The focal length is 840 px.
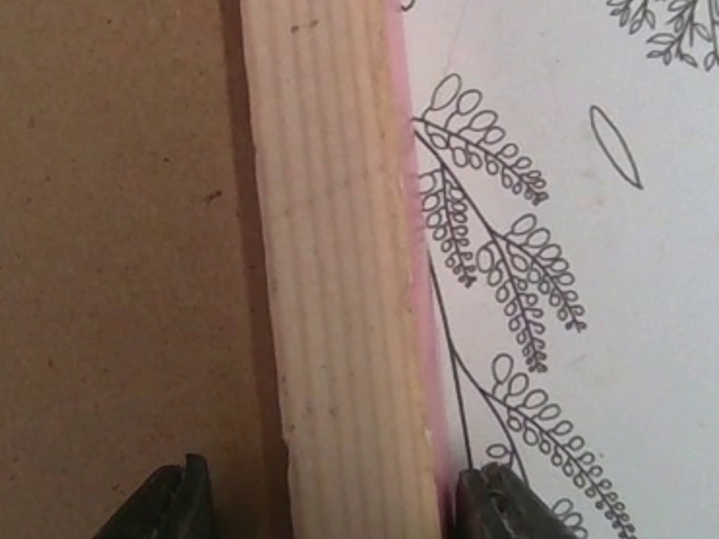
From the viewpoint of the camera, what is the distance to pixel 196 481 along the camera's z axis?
9.0 centimetres

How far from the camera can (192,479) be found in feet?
0.290

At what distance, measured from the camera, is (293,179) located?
0.302 ft

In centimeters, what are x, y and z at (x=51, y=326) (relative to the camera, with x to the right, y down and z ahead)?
(-4.0, 0.7, 10.8)

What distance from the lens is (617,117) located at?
0.326ft

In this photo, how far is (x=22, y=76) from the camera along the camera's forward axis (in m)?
0.107

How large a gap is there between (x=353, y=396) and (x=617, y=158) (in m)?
0.042

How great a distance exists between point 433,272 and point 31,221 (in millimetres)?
52

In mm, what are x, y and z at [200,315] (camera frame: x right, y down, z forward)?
(-20, 6, 104)

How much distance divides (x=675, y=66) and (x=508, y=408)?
0.045 metres

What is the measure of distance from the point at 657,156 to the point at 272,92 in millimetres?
46

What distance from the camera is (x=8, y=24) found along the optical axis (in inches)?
4.20

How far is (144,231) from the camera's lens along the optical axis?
10.5 cm

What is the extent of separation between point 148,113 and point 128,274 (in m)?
0.021

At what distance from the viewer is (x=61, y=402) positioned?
0.357 ft

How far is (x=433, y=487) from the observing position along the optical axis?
93mm

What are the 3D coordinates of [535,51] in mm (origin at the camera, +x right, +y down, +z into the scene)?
(21, -26, 100)

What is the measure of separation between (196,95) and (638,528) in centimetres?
7.4
